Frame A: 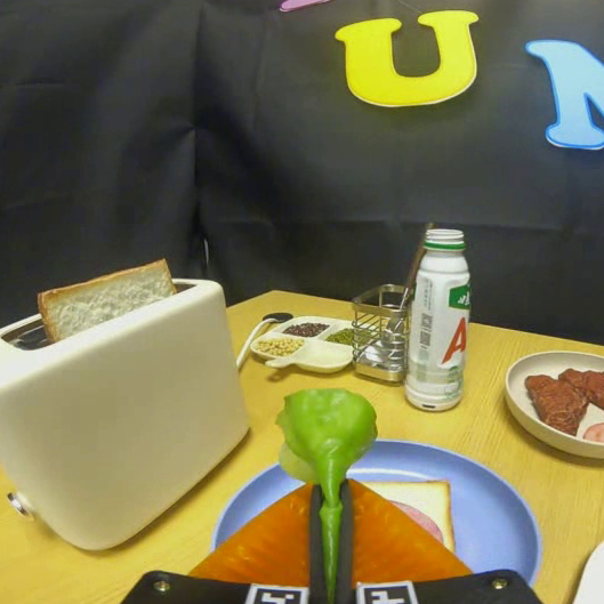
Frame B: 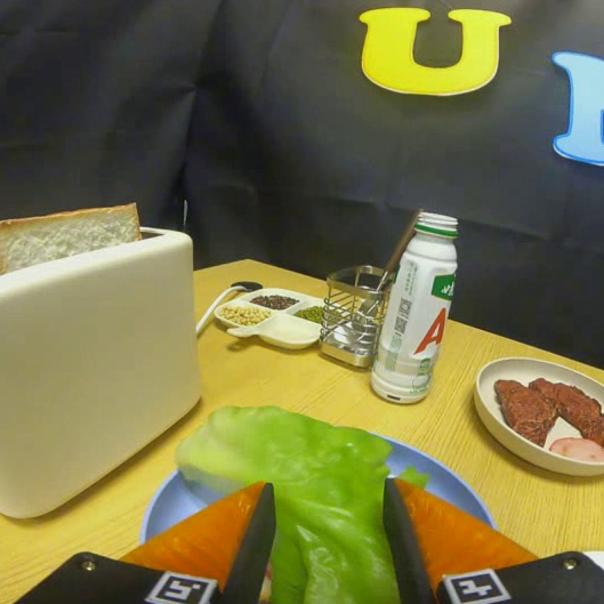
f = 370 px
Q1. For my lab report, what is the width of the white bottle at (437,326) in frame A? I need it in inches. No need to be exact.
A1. That'd be about 2 in.

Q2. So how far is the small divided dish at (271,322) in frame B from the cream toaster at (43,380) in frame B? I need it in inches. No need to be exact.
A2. ~13 in

